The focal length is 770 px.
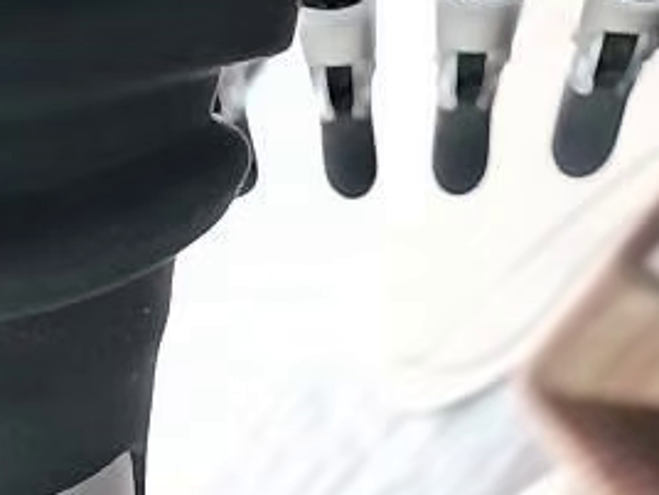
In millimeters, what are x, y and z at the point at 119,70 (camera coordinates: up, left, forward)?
(13, 15, 61)

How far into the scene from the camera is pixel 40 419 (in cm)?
7.1

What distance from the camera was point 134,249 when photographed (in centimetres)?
6.6

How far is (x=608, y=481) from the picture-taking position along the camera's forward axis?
0.358 m

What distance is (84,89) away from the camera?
60mm

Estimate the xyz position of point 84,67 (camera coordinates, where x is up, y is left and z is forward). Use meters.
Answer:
(0.012, 0.017, 0.059)

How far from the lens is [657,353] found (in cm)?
42.3

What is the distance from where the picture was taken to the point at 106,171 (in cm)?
6.4

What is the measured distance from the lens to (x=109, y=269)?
64 mm

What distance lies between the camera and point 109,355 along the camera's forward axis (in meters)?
0.073

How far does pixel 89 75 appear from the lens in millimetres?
60
